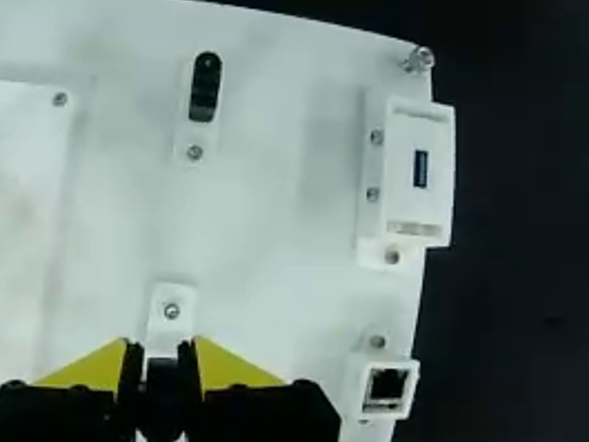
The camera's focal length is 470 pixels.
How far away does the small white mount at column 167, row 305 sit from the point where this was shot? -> 0.148m
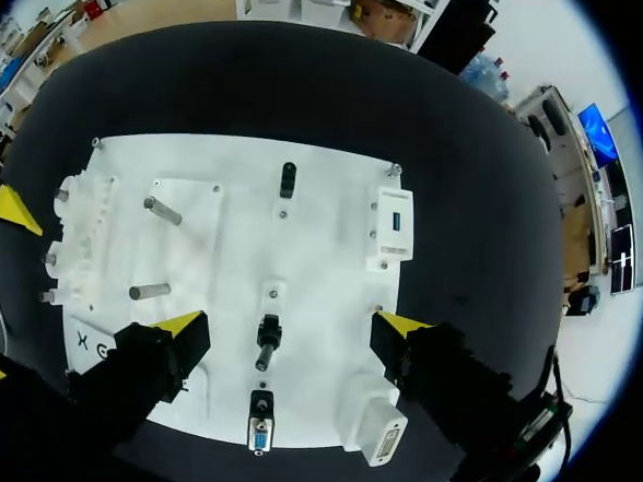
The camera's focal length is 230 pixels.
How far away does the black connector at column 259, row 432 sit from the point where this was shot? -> 0.093m
